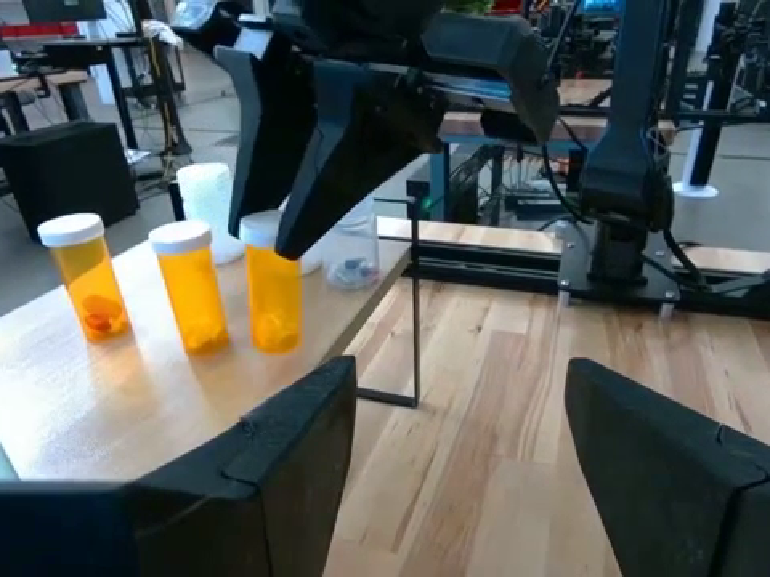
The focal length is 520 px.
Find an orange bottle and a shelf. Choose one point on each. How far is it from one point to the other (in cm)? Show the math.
Orange bottle: at (273, 297), depth ≈ 23.6 cm
Shelf: at (53, 385), depth ≈ 23.5 cm
Gap across the image ≈ 10.9 cm
Depth gap = 23.6 - 23.5 = 0.1 cm
Distance = √(gap across the image² + depth gap²) = √(10.9² + 0.1²) = 10.9 cm
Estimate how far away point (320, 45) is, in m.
0.21
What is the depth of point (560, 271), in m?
0.59
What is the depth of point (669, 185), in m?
0.53
